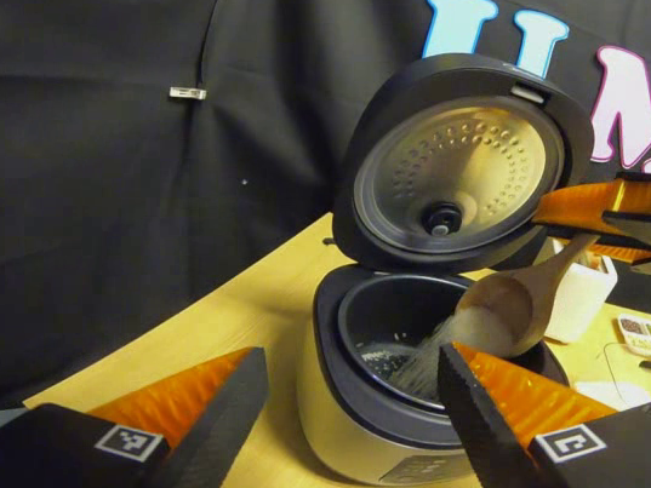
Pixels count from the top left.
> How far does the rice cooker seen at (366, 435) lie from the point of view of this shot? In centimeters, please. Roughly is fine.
About 23 cm.
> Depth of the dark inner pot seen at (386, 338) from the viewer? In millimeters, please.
About 421 mm.
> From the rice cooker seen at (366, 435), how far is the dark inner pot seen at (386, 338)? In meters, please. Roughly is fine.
About 0.19 m.
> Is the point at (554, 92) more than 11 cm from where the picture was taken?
Yep.
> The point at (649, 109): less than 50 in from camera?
Yep.
